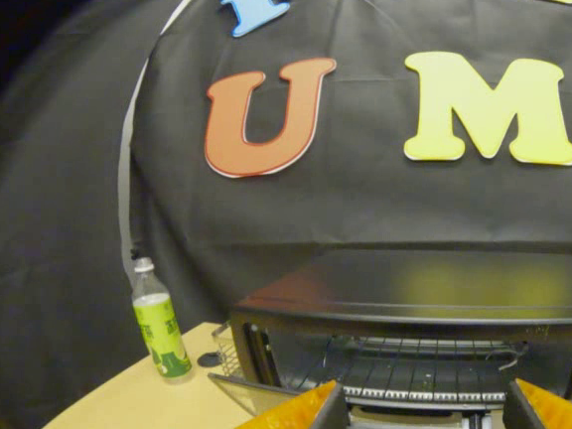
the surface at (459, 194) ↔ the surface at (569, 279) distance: 33.9 cm
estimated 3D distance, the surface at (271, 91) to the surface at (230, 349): 58.3 cm
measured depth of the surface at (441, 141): 53.4 cm
